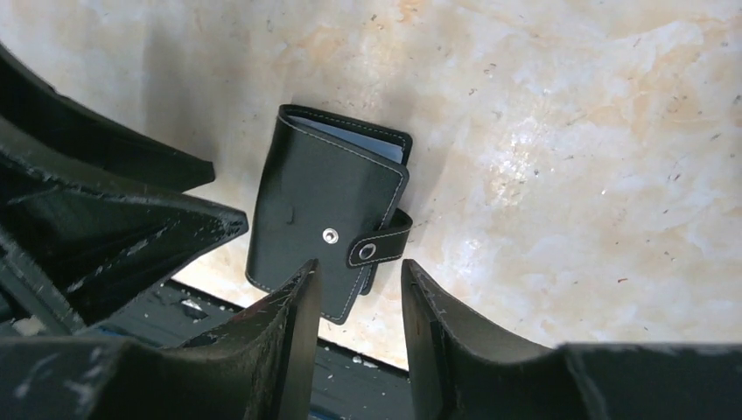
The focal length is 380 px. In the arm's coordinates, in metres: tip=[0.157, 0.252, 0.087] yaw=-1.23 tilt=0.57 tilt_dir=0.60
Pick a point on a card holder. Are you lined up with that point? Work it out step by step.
Card holder: pixel (328, 218)
Spot straight below the gripper: (376, 228)
Offset right in the picture ≈ -0.027 m
Offset up in the picture ≈ 0.000 m
Picture right, in the arm's axes = (cos(yaw), sin(yaw)) = (cos(-1.23), sin(-1.23)) = (0.334, -0.942)
Picture up, in the arm's axes = (-sin(yaw), cos(yaw)) = (0.942, 0.334)
Move = offset right × picture right + offset up × picture up = -0.027 × (0.334, -0.942) + 0.000 × (0.942, 0.334) = (-0.009, 0.025) m
Goal = tip + move = (0.157, 0.252) + (-0.009, 0.025) = (0.148, 0.277) m
Distance to move = √((-0.009)² + 0.025²) = 0.027 m
Lined up (within 0.02 m)? 0.027 ≥ 0.02, so no
